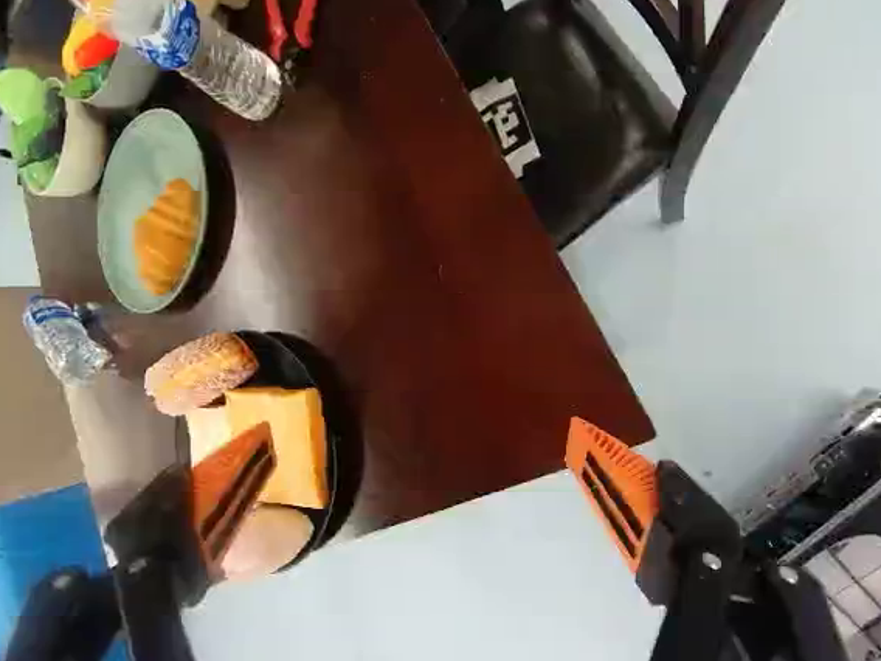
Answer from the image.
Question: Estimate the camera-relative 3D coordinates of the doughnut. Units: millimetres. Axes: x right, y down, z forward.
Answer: [-214, 18, 358]

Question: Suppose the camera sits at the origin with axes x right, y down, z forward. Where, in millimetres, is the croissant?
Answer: [-291, -137, 427]

